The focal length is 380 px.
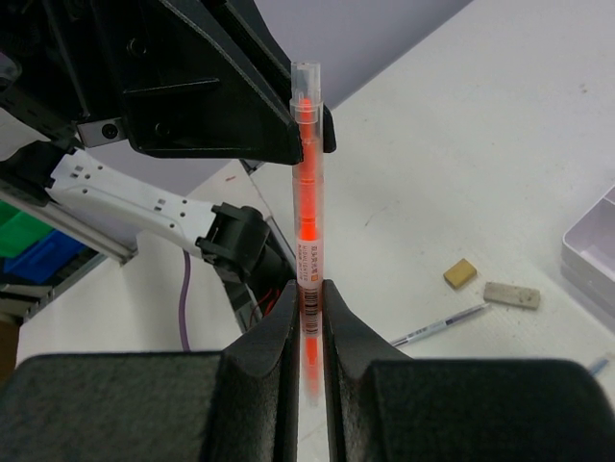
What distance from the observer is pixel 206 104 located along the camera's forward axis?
0.427 feet

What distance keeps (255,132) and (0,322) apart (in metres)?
2.585

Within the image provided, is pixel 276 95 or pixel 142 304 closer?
pixel 276 95

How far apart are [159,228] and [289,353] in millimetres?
420

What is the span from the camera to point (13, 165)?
40.6 cm

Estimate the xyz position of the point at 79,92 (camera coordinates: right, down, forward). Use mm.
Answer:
(-89, -54, 141)

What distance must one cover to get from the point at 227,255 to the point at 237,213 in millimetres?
54

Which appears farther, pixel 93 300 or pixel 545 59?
pixel 93 300

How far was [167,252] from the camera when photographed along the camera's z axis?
2.325ft

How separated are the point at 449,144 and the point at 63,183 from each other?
50.8 centimetres

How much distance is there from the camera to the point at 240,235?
453 mm

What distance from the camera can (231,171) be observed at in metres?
0.743

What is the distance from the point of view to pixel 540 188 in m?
0.465

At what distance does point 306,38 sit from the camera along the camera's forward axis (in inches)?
25.87

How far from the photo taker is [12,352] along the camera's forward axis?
197.0 cm

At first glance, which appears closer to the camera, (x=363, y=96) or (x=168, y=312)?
(x=168, y=312)

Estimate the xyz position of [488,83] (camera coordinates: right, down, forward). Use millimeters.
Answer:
(270, -239, 583)

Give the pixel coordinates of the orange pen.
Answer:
[307, 192]
